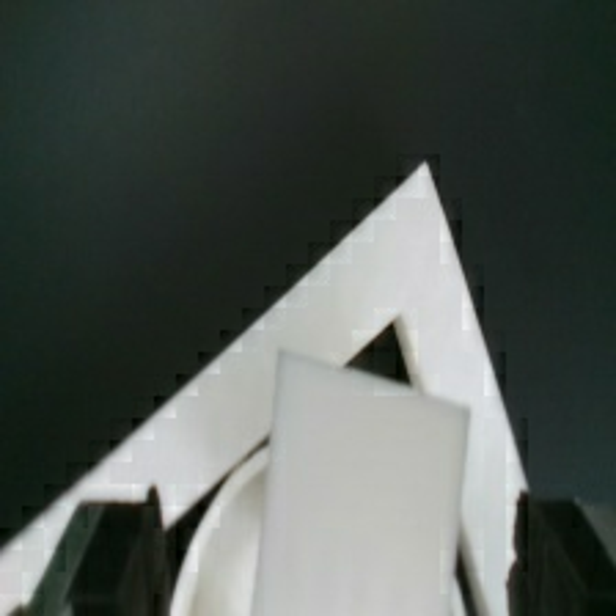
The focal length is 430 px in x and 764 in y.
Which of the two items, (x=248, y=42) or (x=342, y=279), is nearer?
(x=342, y=279)

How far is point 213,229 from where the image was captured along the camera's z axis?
0.174m

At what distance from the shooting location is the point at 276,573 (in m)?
0.082

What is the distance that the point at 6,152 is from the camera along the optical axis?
17.9 cm

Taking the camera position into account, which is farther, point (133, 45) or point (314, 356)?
point (133, 45)

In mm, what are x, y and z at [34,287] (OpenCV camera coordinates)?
(-113, -4, 178)

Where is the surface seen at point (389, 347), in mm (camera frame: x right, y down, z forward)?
(30, 10, 170)

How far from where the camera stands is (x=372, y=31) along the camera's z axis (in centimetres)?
17.2

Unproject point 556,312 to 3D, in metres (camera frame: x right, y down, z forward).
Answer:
(0.094, 0.002, 0.168)

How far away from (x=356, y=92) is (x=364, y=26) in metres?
0.015

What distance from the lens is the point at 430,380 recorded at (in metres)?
0.140

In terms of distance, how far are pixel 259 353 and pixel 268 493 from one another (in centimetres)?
6.2

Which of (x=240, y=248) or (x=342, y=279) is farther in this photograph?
(x=240, y=248)

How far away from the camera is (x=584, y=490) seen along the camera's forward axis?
0.550 feet

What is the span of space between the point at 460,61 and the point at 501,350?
0.065 metres

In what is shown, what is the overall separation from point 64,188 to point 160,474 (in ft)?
0.275

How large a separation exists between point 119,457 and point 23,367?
0.065 metres

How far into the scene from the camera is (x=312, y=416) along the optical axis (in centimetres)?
8.2

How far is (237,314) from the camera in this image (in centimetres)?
17.3

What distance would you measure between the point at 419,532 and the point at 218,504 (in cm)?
8.0

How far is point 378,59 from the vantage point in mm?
171
